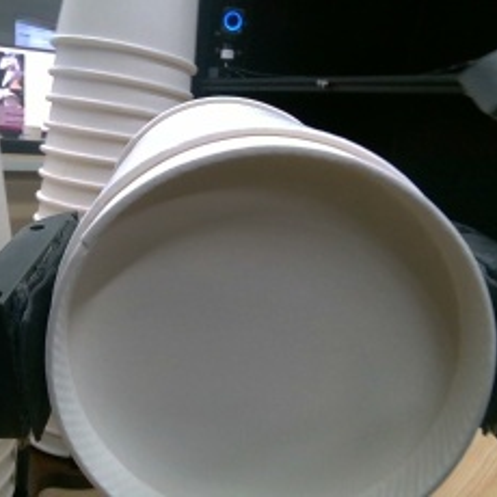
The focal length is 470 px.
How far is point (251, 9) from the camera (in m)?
1.44
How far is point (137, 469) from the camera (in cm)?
8.2
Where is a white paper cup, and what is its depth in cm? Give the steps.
Location: (139, 11)
Endpoints: (61, 9), (195, 19)
Size in pixels = sqrt((195 - 61)**2 + (19 - 9)**2) = 134 px
Actual size ~ 7.3 cm
Depth = focal length * actual size / size in pixels = 470 * 7.3 / 134 = 25.6 cm
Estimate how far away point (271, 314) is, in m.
0.08
